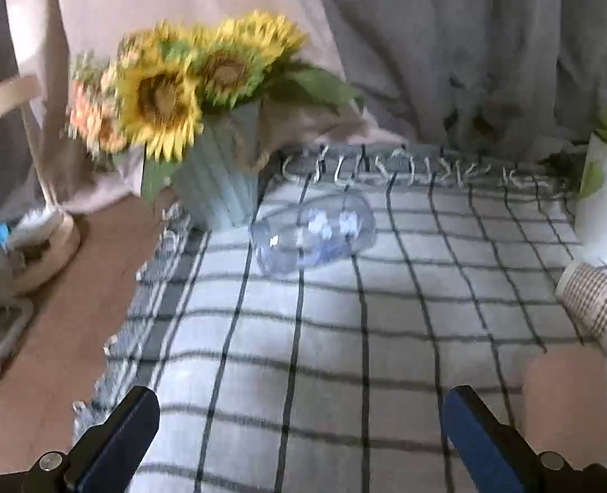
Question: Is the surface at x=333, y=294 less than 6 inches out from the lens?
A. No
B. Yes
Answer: A.

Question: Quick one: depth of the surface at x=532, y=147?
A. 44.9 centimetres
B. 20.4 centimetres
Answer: A.

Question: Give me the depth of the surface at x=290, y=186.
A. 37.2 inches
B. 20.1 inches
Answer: B.

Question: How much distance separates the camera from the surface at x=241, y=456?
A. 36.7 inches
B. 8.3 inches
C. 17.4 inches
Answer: B.

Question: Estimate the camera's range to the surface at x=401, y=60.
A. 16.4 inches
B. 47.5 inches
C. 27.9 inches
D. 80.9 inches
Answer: A.

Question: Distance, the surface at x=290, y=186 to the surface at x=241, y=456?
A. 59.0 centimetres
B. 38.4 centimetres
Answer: B.

